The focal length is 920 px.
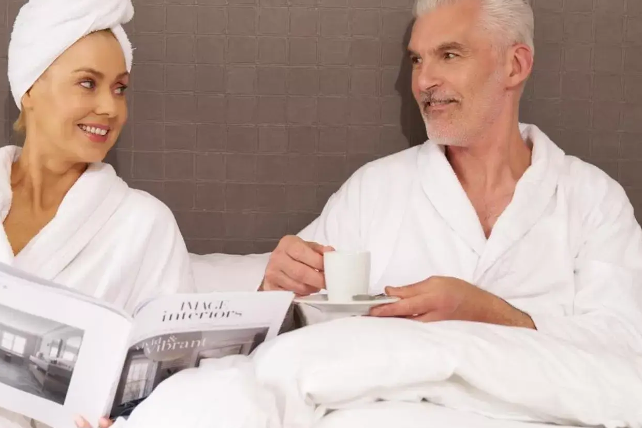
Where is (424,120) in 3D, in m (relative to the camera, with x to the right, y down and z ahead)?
(0.24, -0.21, 2.13)

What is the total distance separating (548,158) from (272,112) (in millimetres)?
665

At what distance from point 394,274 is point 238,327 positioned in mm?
661

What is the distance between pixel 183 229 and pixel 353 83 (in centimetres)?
56

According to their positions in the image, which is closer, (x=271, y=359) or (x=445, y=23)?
(x=271, y=359)

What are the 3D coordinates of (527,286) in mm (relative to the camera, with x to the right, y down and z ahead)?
(446, 157, 2036)

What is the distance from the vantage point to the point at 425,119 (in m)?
2.12

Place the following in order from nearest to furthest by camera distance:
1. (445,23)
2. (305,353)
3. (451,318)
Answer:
(305,353), (451,318), (445,23)

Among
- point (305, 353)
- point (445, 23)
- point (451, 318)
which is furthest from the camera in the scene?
point (445, 23)

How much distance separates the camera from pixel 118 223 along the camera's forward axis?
1.86m

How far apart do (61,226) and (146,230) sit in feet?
0.58

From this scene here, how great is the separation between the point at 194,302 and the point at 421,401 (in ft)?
1.22

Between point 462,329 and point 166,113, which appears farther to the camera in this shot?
point 166,113

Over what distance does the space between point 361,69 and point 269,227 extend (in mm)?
453

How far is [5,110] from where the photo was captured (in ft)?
7.25

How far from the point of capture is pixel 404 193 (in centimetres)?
213

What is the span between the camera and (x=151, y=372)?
4.79 ft

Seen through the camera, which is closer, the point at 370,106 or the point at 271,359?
the point at 271,359

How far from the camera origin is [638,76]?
238 centimetres

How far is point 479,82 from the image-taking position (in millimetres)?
2106

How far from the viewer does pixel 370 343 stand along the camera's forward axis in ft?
4.46

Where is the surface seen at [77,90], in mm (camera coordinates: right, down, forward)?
(-484, -246, 1808)

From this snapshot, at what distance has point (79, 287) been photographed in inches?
69.9
